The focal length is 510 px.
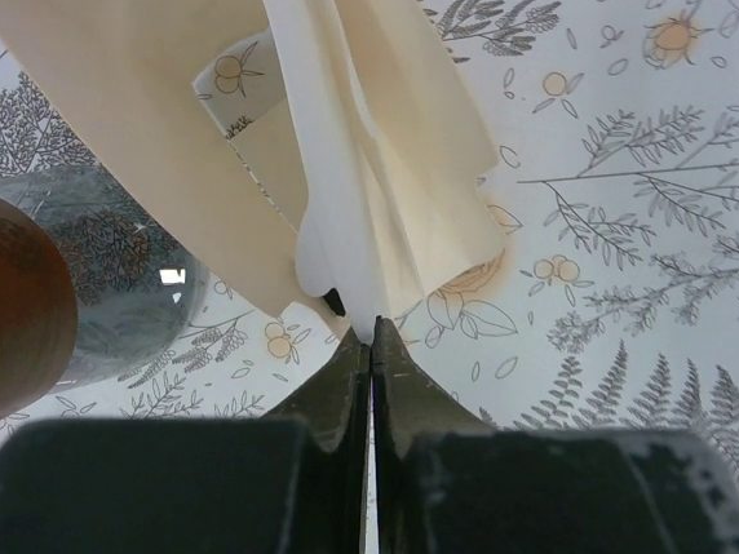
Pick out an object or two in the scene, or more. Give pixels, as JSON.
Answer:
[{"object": "glass vessel", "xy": [114, 280]}, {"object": "filter", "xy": [384, 150]}]

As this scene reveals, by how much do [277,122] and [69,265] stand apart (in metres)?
0.099

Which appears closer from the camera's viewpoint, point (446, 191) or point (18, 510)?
point (18, 510)

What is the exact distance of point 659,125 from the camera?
7.94 inches

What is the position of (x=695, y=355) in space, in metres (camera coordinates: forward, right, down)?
(0.215, 0.141, 0.034)

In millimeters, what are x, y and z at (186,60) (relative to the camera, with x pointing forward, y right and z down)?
(197, -72, -85)

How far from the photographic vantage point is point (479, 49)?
7.94 inches

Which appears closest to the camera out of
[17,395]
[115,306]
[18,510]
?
[18,510]

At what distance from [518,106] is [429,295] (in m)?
0.086

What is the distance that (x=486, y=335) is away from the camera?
220 mm

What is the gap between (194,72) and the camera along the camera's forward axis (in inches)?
8.08

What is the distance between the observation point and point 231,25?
198 mm

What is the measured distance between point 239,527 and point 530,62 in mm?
212

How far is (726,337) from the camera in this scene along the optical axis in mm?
213

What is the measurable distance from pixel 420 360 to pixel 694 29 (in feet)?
0.574

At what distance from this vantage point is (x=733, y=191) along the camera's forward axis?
0.204m

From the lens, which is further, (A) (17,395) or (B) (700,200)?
(B) (700,200)

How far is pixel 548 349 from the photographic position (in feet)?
0.719
